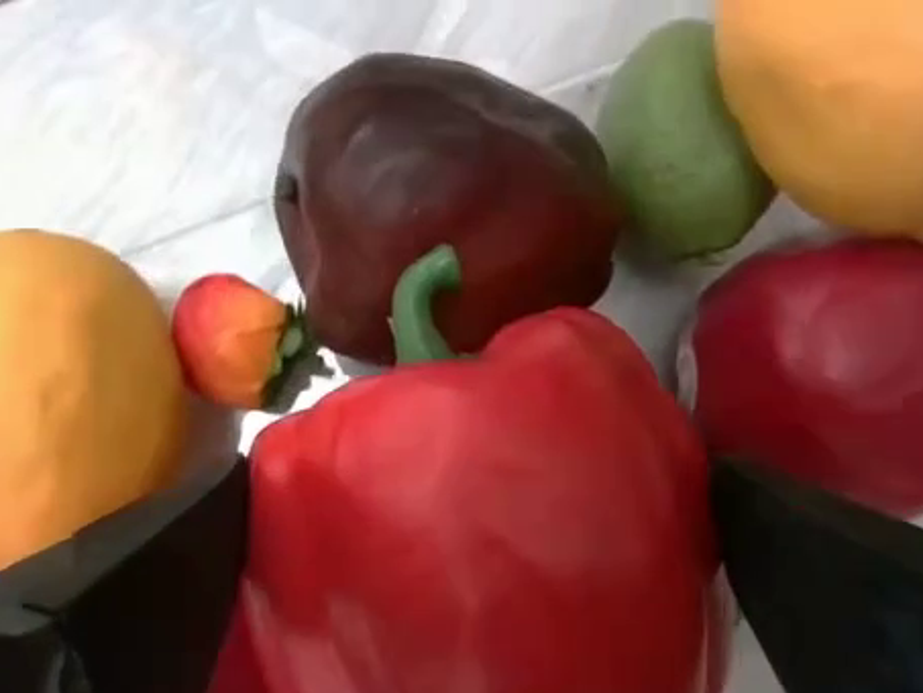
how far do the fingers have to go forward to get to the red fruit at 858,380
a: 0.5 inches
b: 0.9 inches
b
what's the in-plane offset to the green stem at 435,276 from the tool tip's line
a: 0.3 inches left, then 1.2 inches up
b: 0.3 inches left, then 1.2 inches down
a
am I lined up on the red fruit at 858,380 to within 2 inches
a: No
b: Yes
a
What is the remaining forward travel for the fingers to reach the green stem at 435,276?
a: 2.0 inches
b: 3.2 inches
c: 0.8 inches
d: 1.3 inches
c
